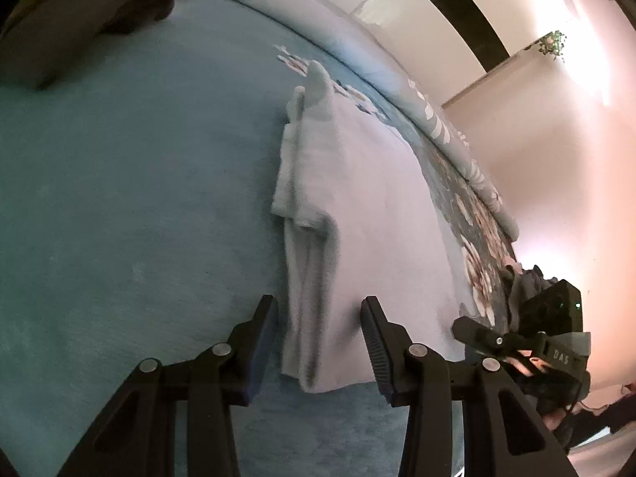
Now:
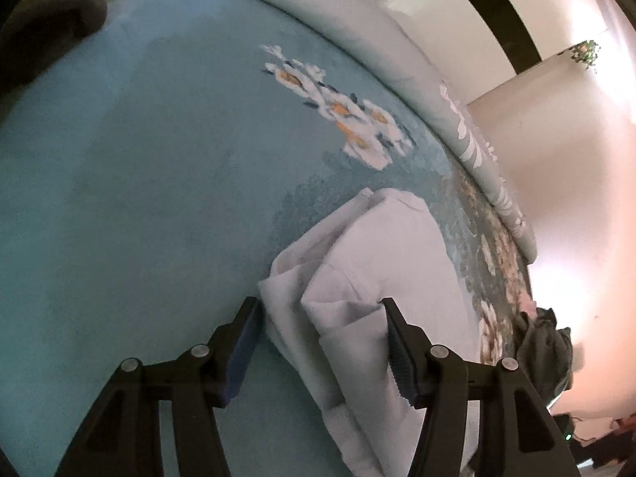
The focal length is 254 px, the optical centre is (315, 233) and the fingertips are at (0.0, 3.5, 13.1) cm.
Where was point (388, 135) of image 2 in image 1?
[366, 108]
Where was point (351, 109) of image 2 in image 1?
[338, 88]
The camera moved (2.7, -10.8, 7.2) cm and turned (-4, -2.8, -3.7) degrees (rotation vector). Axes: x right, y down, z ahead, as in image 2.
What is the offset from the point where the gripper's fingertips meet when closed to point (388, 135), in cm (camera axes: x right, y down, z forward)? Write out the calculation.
Match in image 1: (366, 108)
Lens distortion: too large to triangulate
Depth ≈ 29.9 cm
Right of the camera ≈ 9.5 cm
Down from the camera ≈ -12.5 cm
From the fingertips = (right, down, depth) − fingertips = (9.5, -12.5, 29.9) − (0.0, 3.5, 13.1) = (9.5, -16.0, 16.8) cm
Between the fingers? no
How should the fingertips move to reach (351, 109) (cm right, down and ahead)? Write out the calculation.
Match in image 1: (338, 88)
Lens distortion: too large to triangulate
Depth ≈ 26.8 cm
Right of the camera ≈ 4.3 cm
Down from the camera ≈ -14.4 cm
From the fingertips = (right, down, depth) − fingertips = (4.3, -14.4, 26.8) − (0.0, 3.5, 13.1) = (4.3, -17.9, 13.7) cm
Between the fingers? no
